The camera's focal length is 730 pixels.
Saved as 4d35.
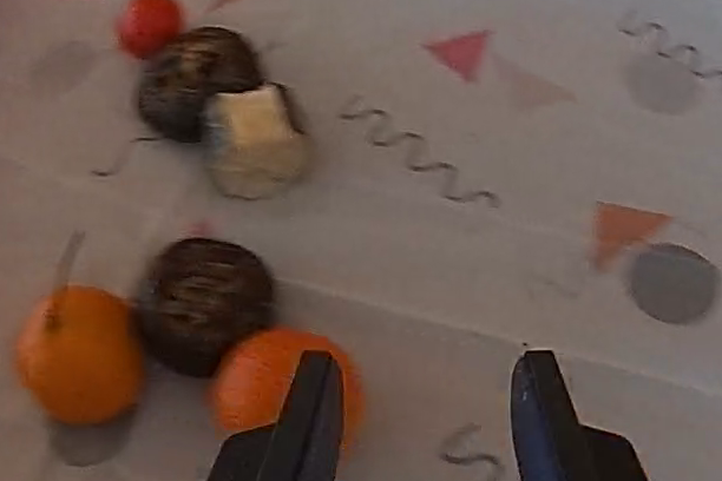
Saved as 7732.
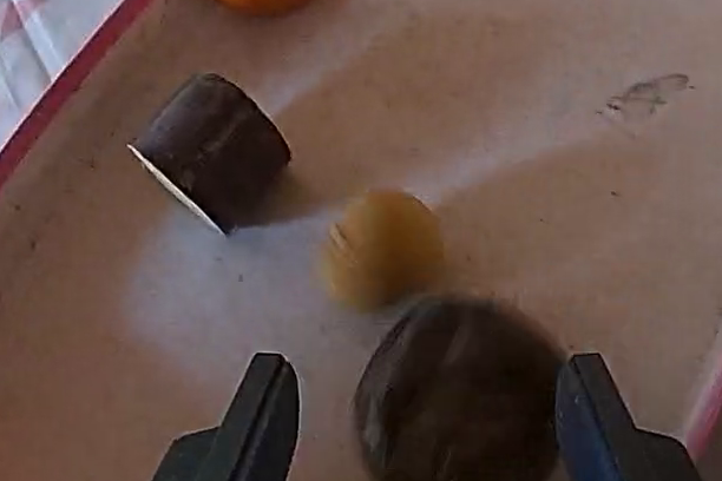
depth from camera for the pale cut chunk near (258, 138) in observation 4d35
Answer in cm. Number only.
22.2

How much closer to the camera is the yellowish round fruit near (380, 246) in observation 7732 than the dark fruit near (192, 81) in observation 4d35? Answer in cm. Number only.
8.7

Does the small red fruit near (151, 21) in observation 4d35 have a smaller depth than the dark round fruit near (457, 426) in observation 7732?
No

